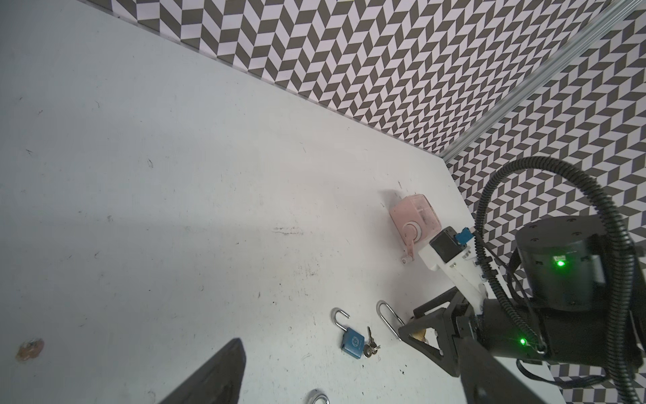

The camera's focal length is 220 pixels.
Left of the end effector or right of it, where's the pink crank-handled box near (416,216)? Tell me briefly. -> Measured against the claw, the pink crank-handled box near (416,216) lies right.
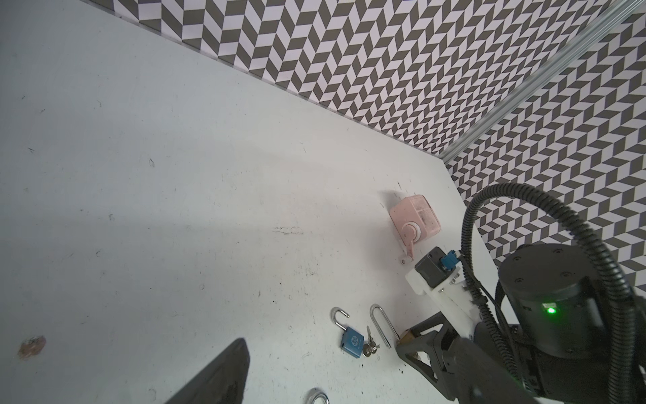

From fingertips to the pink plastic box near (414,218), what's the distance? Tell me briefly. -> The pink plastic box near (414,218) sits 33.4 centimeters from the gripper's fingertips.
